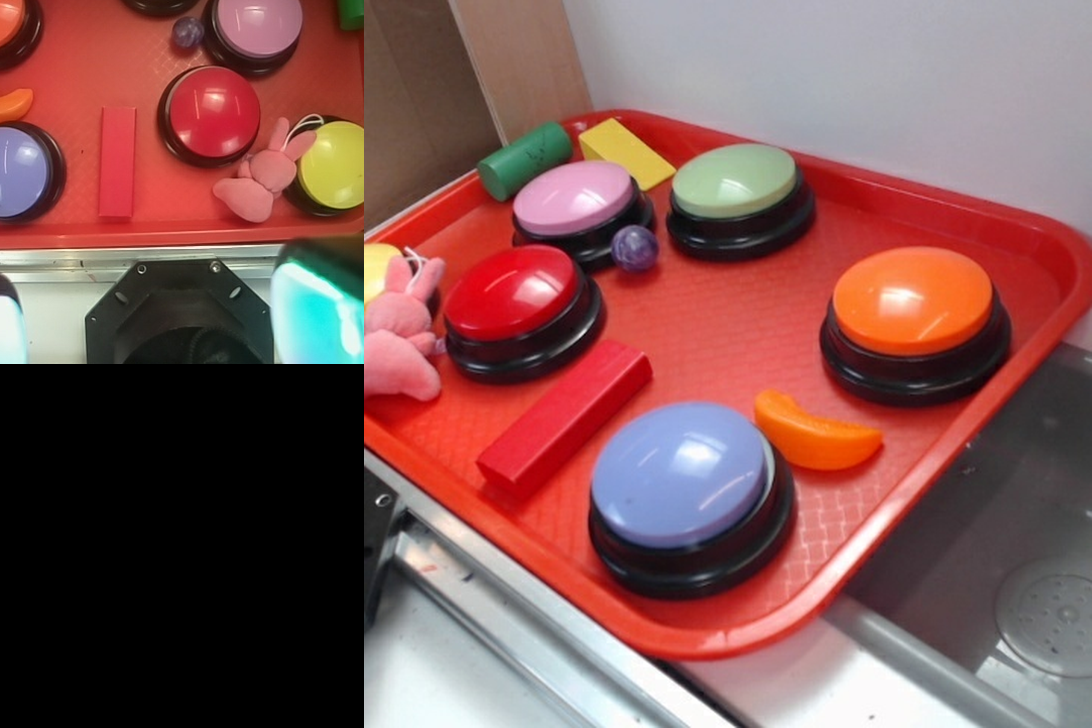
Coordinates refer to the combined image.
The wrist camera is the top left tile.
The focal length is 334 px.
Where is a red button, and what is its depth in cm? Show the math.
Location: (210, 111)
Edge pixels: (209, 66), (209, 167)
Span in pixels = 167 - 66 = 101 px
True span ~ 8.2 cm
Depth = focal length * true span / span in pixels = 334 * 8.2 / 101 = 27.1 cm
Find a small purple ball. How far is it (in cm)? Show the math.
Location: (187, 31)
Edge pixels: (171, 33), (204, 33)
Span in pixels = 204 - 171 = 33 px
True span ~ 2.6 cm
Depth = focal length * true span / span in pixels = 334 * 2.6 / 33 = 26.3 cm
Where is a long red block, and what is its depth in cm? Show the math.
Location: (118, 162)
Edge pixels: (115, 217), (119, 106)
Span in pixels = sqrt((119 - 115)**2 + (217 - 106)**2) = 111 px
True span ~ 9.1 cm
Depth = focal length * true span / span in pixels = 334 * 9.1 / 111 = 27.4 cm
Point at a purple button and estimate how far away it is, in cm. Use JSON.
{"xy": [7, 170], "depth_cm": 25.6}
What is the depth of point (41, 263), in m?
0.28
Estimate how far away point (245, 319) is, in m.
0.27
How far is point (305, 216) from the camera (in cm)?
28.7
